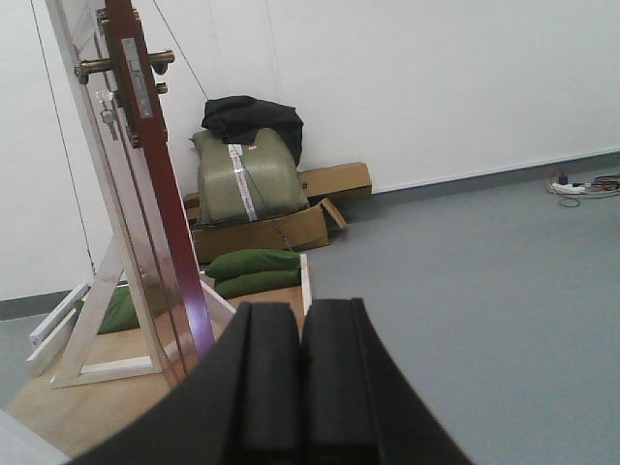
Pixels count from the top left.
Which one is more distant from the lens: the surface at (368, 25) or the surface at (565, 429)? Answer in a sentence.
The surface at (368, 25) is further.
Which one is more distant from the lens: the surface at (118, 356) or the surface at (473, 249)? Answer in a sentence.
The surface at (473, 249) is further.
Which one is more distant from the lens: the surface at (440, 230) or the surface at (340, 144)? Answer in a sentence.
The surface at (340, 144) is further.
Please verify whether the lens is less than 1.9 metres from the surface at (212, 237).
nope
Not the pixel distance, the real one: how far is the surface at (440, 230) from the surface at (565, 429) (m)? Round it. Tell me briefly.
Just about 1.5 metres.
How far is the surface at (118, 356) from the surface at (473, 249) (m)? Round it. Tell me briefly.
1.7 metres or so.
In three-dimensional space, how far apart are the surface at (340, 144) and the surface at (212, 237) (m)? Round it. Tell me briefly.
Roughly 1.0 metres in a straight line.
